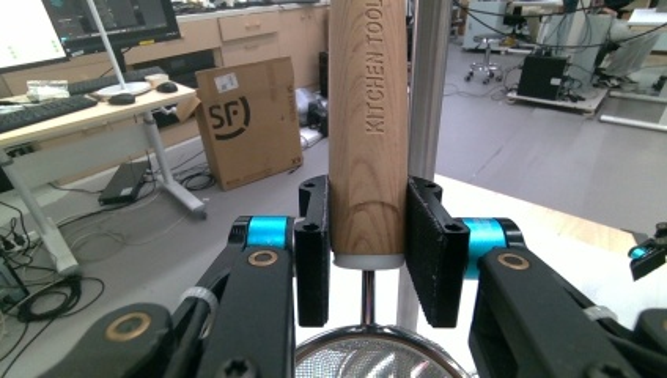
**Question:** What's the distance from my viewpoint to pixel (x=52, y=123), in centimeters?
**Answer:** It's roughly 117.8 cm from the lens.

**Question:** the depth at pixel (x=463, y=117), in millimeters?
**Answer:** Its depth is about 2785 mm.

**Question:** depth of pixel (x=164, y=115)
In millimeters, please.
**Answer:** Approximately 2381 mm.

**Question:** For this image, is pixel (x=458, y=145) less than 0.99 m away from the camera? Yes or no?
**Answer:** No.

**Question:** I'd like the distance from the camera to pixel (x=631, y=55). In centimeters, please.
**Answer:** Estimated at 310.8 cm.

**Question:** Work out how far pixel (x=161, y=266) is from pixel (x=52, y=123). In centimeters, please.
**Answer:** Estimated: 66.0 cm.

